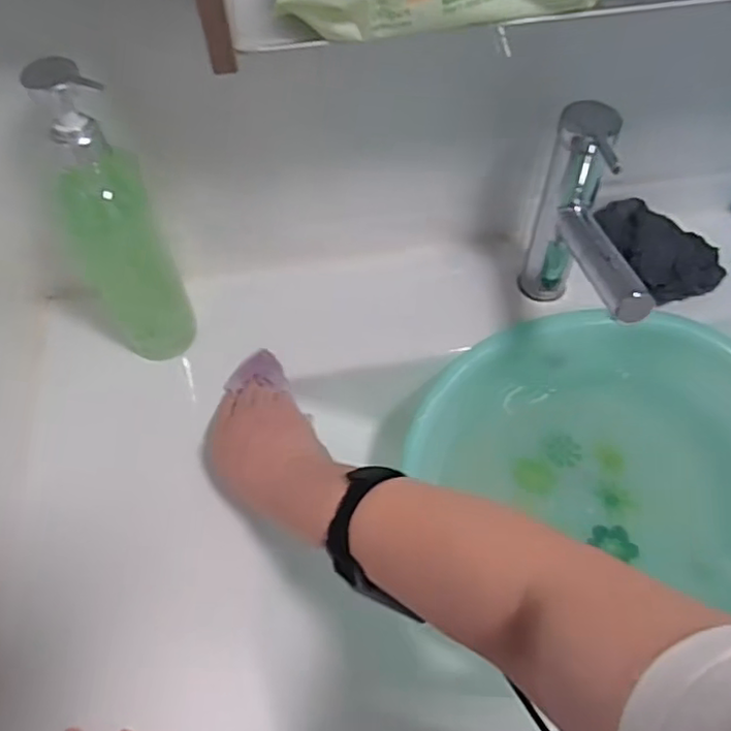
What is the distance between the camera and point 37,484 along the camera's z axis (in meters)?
0.572

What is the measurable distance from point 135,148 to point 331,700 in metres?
0.484

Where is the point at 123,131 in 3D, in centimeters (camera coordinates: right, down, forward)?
(-20.8, -20.1, 56.2)

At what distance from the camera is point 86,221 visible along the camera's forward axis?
519 mm

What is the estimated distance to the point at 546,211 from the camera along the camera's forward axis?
586 mm

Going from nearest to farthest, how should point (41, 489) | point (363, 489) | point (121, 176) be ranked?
point (363, 489) → point (121, 176) → point (41, 489)

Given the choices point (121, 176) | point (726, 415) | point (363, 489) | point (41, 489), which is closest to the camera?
point (363, 489)

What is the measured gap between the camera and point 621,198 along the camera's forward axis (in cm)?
68.0

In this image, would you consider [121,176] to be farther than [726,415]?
No

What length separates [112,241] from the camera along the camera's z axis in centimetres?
53.0

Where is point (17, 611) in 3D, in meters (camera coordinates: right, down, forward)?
(-0.266, 0.188, 0.500)

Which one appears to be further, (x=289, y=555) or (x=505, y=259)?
(x=505, y=259)

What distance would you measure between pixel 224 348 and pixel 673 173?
19.77 inches

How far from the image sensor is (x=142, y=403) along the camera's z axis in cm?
69.1

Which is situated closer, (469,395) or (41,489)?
(41,489)

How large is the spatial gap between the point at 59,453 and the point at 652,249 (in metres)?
0.592

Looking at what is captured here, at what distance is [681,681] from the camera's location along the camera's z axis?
8.90 inches

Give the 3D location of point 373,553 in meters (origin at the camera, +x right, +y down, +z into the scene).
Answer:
(0.005, 0.116, 0.401)

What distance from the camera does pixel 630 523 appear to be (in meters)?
0.673

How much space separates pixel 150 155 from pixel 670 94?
490mm

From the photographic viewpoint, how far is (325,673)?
1.644 ft

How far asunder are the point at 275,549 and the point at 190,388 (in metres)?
0.243

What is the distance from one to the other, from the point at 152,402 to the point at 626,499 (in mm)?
510
